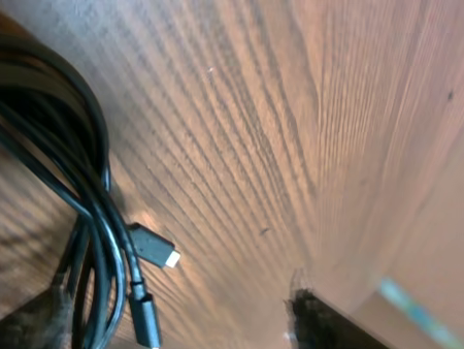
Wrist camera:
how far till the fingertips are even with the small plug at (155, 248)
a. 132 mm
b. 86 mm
b. 86 mm
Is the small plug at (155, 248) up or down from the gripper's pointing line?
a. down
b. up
a. down
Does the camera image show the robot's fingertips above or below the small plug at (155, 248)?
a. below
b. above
a. below
